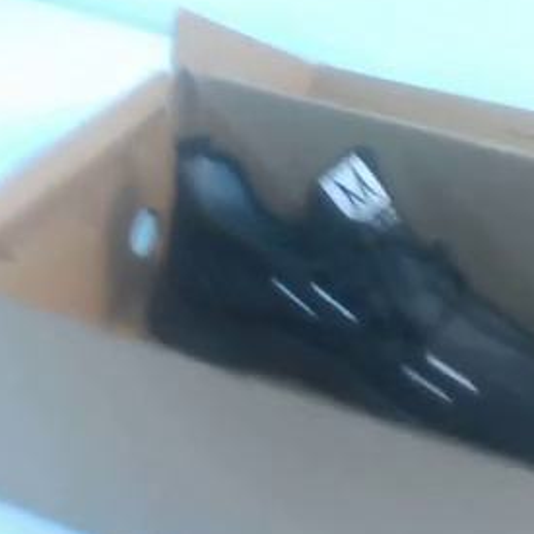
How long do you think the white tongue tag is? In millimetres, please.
39
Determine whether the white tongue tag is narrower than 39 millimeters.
Yes.
